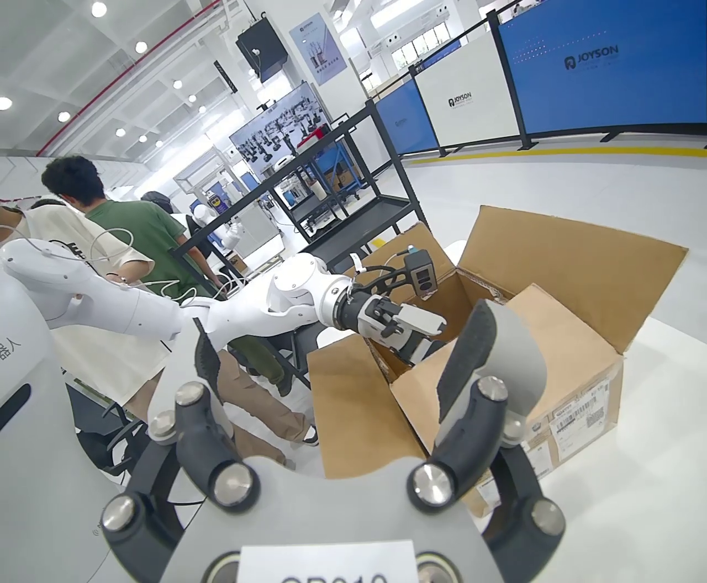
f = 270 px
Question: In this picture, how far from the camera is the spot at pixel (565, 313), in cm?
Answer: 32.4 centimetres.

Question: I'd like the distance from the camera to the spot at pixel (311, 72). Measure in cm.
Answer: 328.1 centimetres.

Question: How far does the spot at pixel (571, 505) lie from the point of view of this shot, in cm?
Answer: 32.1 centimetres.

Question: What's the depth of the spot at pixel (429, 406) in this frame, in cm?
Answer: 34.4 centimetres.

Question: How far does the camera sit from the spot at pixel (191, 80), in cm?
Answer: 416.1 centimetres.

Question: Please tell me the depth of the spot at pixel (253, 100) as seen from the camera. Measure in cm.
Answer: 403.8 centimetres.

Question: Where along the depth axis is the spot at pixel (474, 328), counting from the camera, in cm?
Answer: 9.3 centimetres.

